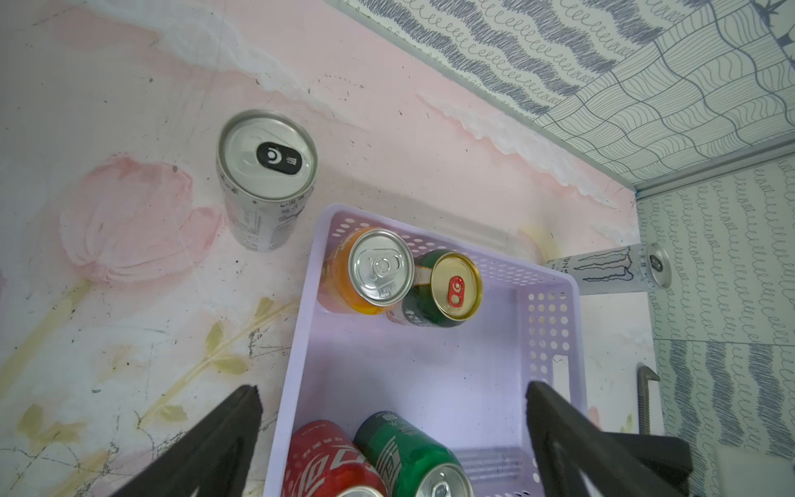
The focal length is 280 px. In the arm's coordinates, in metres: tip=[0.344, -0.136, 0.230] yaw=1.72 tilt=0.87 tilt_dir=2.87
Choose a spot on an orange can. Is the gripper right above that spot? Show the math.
Orange can: pixel (368, 268)
Where the gripper would land: (298, 358)
Offset right in the image ≈ 0.027 m
Offset up in the image ≈ 0.065 m
Image right, in the arm's axes = (cos(yaw), sin(yaw)) = (cos(1.72), sin(1.72)) = (-0.149, 0.989)
Image up, in the arm's axes = (-sin(yaw), cos(yaw)) = (-0.989, -0.149)
Move = offset right × image right + offset up × image up = 0.027 × (-0.149, 0.989) + 0.065 × (-0.989, -0.149) = (-0.068, 0.017) m
New position = tip + move = (0.344, -0.136) + (-0.068, 0.017) = (0.276, -0.119) m
Length of the move = √((-0.068)² + 0.017²) = 0.070 m
Lined up (within 0.02 m)? 0.070 ≥ 0.02, so no
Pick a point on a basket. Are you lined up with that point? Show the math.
Basket: pixel (451, 377)
Where the gripper would land: (298, 358)
Offset right in the image ≈ 0.185 m
Offset up in the image ≈ -0.027 m
Image right, in the arm's axes = (cos(yaw), sin(yaw)) = (cos(1.72), sin(1.72)) = (-0.149, 0.989)
Image up, in the arm's axes = (-sin(yaw), cos(yaw)) = (-0.989, -0.149)
Move = offset right × image right + offset up × image up = 0.185 × (-0.149, 0.989) + (-0.027) × (-0.989, -0.149) = (-0.001, 0.187) m
New position = tip + move = (0.344, -0.136) + (-0.001, 0.187) = (0.343, 0.051) m
Length of the move = √((-0.001)² + 0.187²) = 0.187 m
Lined up (within 0.02 m)? 0.187 ≥ 0.02, so no
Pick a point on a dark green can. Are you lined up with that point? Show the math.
Dark green can: pixel (443, 299)
Where the gripper would land: (298, 358)
Offset right in the image ≈ 0.095 m
Offset up in the image ≈ 0.046 m
Image right, in the arm's axes = (cos(yaw), sin(yaw)) = (cos(1.72), sin(1.72)) = (-0.149, 0.989)
Image up, in the arm's axes = (-sin(yaw), cos(yaw)) = (-0.989, -0.149)
Move = offset right × image right + offset up × image up = 0.095 × (-0.149, 0.989) + 0.046 × (-0.989, -0.149) = (-0.060, 0.087) m
New position = tip + move = (0.344, -0.136) + (-0.060, 0.087) = (0.284, -0.049) m
Length of the move = √((-0.060)² + 0.087²) = 0.106 m
Lined up (within 0.02 m)? 0.106 ≥ 0.02, so no
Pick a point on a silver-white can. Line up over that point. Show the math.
Silver-white can: pixel (266, 162)
Where the gripper would land: (298, 358)
Offset right in the image ≈ -0.049 m
Offset up in the image ≈ 0.109 m
Image right, in the arm's axes = (cos(yaw), sin(yaw)) = (cos(1.72), sin(1.72)) = (-0.149, 0.989)
Image up, in the arm's axes = (-sin(yaw), cos(yaw)) = (-0.989, -0.149)
Move = offset right × image right + offset up × image up = -0.049 × (-0.149, 0.989) + 0.109 × (-0.989, -0.149) = (-0.100, -0.065) m
New position = tip + move = (0.344, -0.136) + (-0.100, -0.065) = (0.244, -0.201) m
Length of the move = √((-0.100)² + (-0.065)²) = 0.119 m
Lined up already (within 0.02 m)? 0.119 ≥ 0.02, so no
